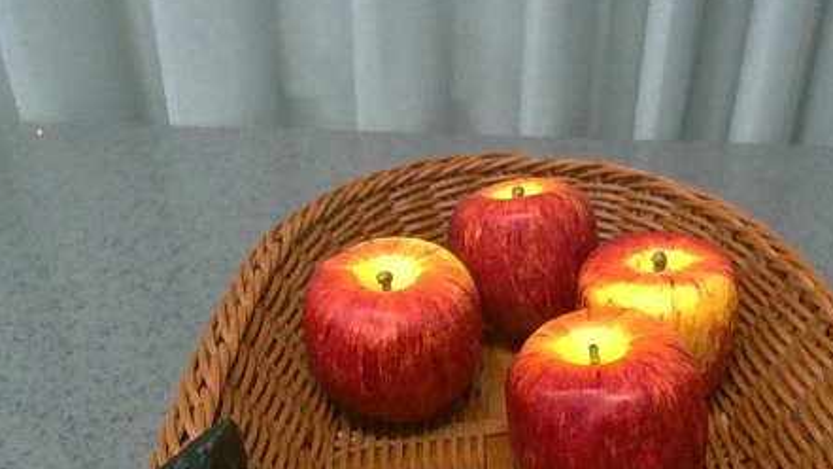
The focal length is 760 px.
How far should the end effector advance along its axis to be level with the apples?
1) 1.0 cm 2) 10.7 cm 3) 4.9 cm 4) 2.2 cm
2
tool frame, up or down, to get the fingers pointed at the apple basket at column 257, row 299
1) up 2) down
2
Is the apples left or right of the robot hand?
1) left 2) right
2
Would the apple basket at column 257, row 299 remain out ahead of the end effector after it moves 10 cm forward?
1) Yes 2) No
1
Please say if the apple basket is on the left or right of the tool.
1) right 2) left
2
